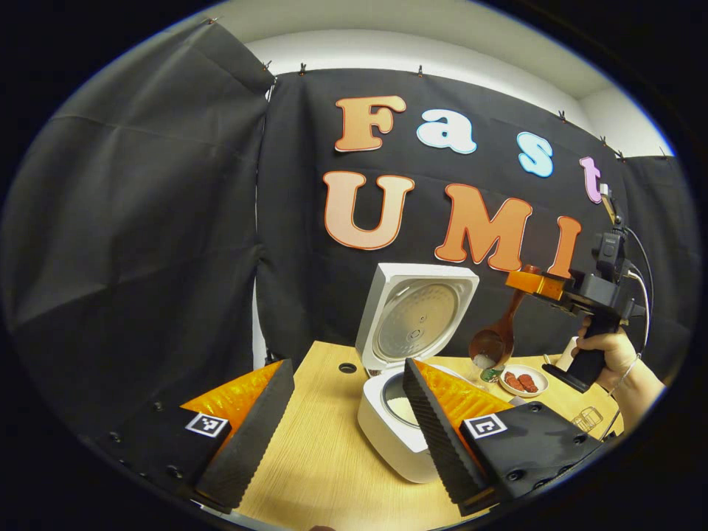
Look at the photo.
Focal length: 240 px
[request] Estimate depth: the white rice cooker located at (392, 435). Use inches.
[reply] 10.7 in.
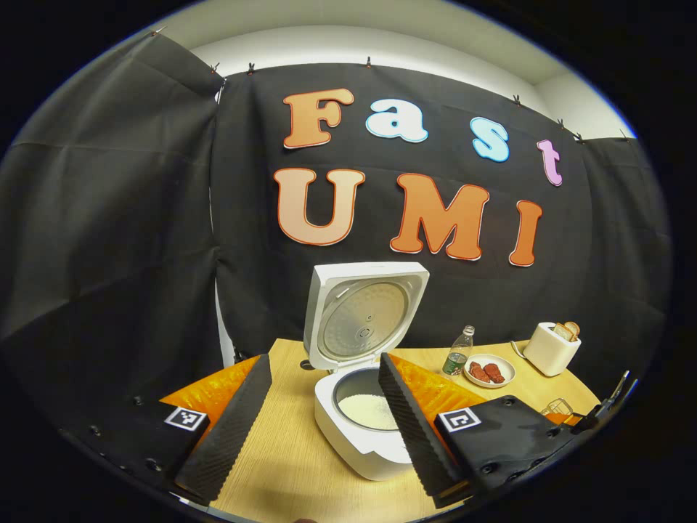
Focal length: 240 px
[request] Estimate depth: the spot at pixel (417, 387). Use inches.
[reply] 3.9 in.
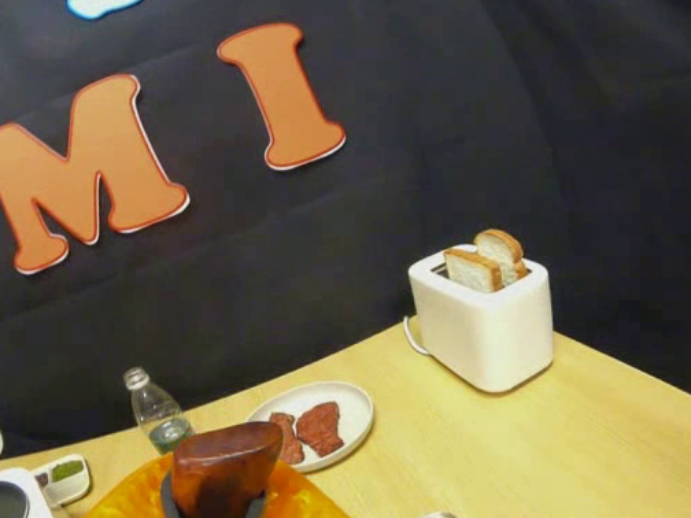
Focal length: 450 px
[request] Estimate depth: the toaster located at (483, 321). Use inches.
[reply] 20.2 in.
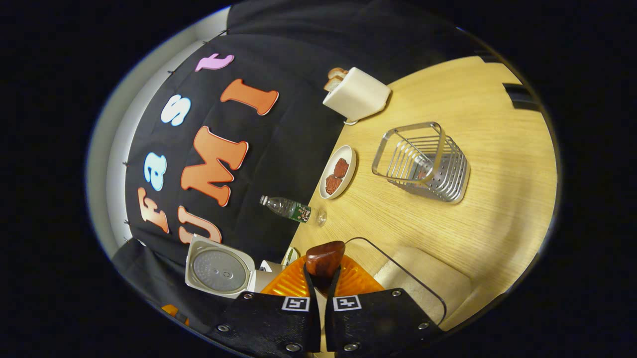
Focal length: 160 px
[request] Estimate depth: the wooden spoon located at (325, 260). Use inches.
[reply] 3.8 in.
